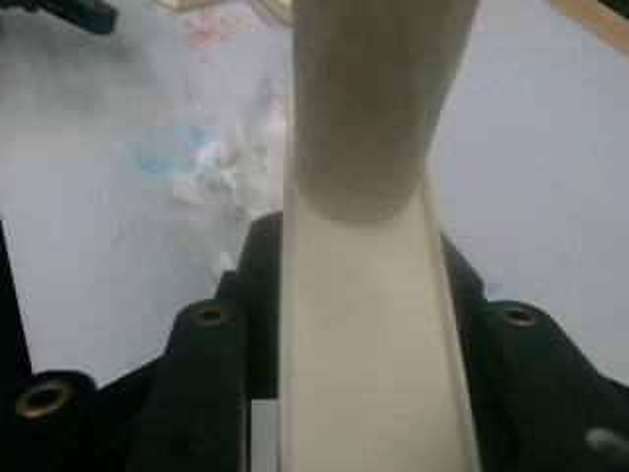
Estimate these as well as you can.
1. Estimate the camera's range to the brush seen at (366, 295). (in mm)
I'd say 78 millimetres.
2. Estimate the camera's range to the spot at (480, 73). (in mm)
I'd say 348 millimetres.
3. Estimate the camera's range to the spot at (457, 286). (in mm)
I'd say 83 millimetres.
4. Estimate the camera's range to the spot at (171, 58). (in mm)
I'd say 327 millimetres.
